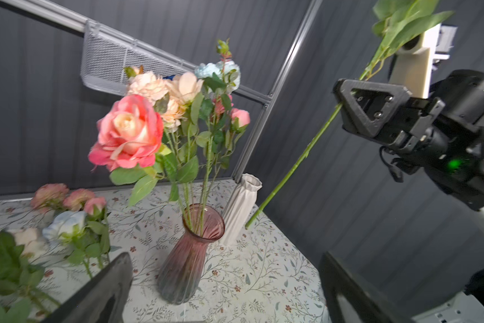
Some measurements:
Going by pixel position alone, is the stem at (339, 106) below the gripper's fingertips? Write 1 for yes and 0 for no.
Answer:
0
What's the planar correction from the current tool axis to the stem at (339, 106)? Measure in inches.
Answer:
Right by 6.0 in, up by 1.1 in
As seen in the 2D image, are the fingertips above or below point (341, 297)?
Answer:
Above
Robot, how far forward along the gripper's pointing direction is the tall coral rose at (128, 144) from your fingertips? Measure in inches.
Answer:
4.5 in
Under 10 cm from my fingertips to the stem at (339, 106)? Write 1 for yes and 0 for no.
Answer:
0
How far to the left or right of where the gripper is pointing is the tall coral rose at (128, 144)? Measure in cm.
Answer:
Left by 9.5 cm
